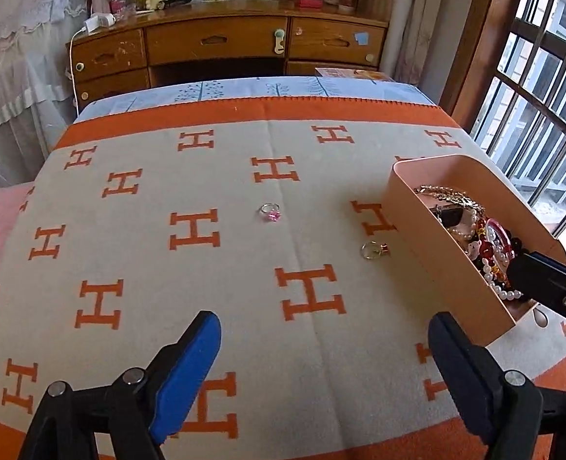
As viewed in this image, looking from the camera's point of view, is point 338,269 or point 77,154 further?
point 77,154

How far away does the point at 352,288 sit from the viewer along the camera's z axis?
8.82 inches

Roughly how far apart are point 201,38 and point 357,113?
29.41 inches

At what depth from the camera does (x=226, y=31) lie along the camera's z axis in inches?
32.59

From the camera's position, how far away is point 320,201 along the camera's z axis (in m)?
0.287

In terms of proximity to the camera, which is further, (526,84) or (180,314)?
(526,84)

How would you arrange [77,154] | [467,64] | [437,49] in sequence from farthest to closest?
[437,49], [467,64], [77,154]

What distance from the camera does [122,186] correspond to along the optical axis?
29.7 centimetres

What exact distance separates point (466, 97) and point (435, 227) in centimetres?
81.1

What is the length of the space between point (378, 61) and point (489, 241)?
3.177 ft

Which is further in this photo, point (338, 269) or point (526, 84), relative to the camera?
point (526, 84)

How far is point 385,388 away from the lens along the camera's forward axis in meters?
0.172

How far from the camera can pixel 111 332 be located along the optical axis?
7.58 inches

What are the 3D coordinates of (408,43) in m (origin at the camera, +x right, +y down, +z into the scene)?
(0.420, -0.666, 0.841)

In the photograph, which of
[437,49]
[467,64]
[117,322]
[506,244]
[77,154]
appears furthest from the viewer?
[437,49]

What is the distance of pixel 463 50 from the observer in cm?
66.2

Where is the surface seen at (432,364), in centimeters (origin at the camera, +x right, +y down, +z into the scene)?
(10.5, 9.7, 18.1)

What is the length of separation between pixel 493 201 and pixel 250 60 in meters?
0.944

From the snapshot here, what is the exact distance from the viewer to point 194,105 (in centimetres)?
41.9

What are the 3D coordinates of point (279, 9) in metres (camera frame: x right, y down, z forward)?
(-0.037, -0.745, 0.817)

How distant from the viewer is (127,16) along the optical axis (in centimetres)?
89.8

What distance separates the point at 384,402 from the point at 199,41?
1073 mm

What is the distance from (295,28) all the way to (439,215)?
0.890m
